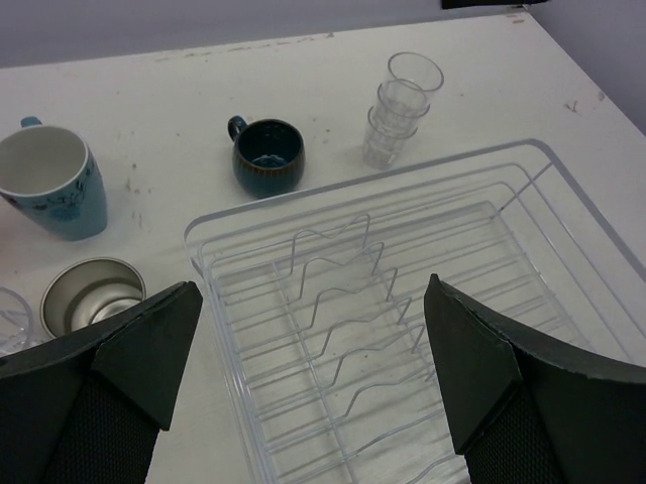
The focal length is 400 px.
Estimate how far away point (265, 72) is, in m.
0.583
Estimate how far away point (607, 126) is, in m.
0.656
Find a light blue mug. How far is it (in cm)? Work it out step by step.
Position in the image: (50, 176)
Opposite edges: (53, 126), (53, 232)
Size in pixels = 232 − 126 = 106 px
Actual size ≈ 9.7 cm
Depth = focal length × actual size / size in pixels = 400 × 9.7 / 106 = 36.6 cm
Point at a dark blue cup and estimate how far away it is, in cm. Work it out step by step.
Position in the image: (267, 148)
Opposite edges: (233, 159), (303, 149)
Size in pixels = √((303 − 233)² + (159 − 149)²) = 71 px
Actual size ≈ 8.2 cm
Depth = focal length × actual size / size in pixels = 400 × 8.2 / 71 = 46.2 cm
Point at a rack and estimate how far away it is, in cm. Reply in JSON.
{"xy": [315, 274], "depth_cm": 44.1}
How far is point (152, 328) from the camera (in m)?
0.111
